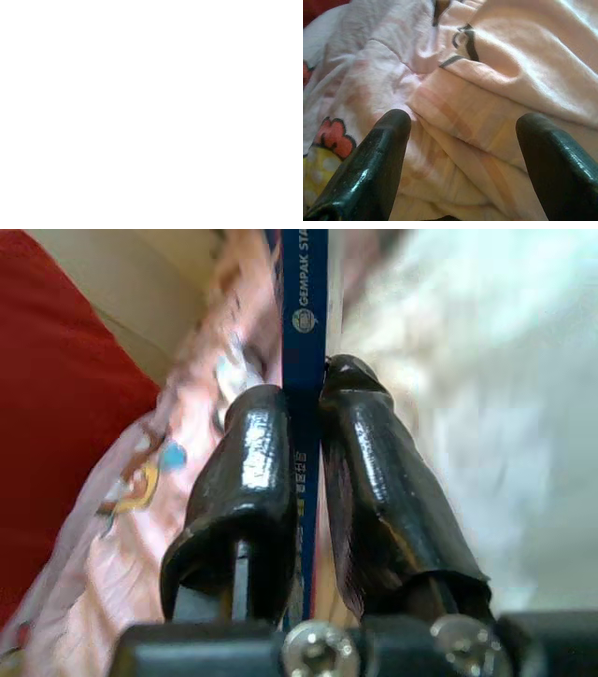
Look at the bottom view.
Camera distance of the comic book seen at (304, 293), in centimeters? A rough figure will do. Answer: 8 centimeters
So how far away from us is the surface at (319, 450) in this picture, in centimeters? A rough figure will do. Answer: 9 centimeters
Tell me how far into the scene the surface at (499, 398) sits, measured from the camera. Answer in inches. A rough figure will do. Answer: 9 inches
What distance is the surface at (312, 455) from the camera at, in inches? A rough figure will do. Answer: 4 inches
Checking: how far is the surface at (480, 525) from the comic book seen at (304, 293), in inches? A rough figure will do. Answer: 7 inches
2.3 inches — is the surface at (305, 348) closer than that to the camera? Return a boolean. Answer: false
